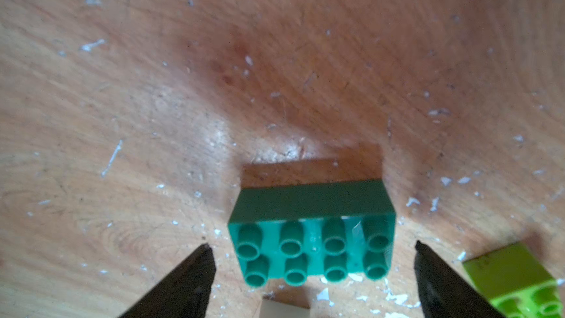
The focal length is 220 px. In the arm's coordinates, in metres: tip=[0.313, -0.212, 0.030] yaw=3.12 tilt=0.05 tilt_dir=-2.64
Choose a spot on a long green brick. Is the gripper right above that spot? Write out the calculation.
Long green brick: at (312, 229)
Spot straight below the gripper: (311, 255)
Offset right in the image ≈ 0.001 m
Offset up in the image ≈ 0.017 m
Image right, in the arm's axes = (cos(yaw), sin(yaw)) = (cos(3.12), sin(3.12)) = (-1.000, 0.022)
Image up, in the arm's axes = (-sin(yaw), cos(yaw)) = (-0.022, -1.000)
Move = offset right × image right + offset up × image up = 0.001 × (-1.000, 0.022) + 0.017 × (-0.022, -1.000) = (-0.001, -0.017) m
New position = tip + move = (0.313, -0.212) + (-0.001, -0.017) = (0.312, -0.229) m
Distance to move = √((-0.001)² + (-0.017)²) = 0.017 m
Lined up (within 0.02 m)? 0.017 < 0.02, so yes
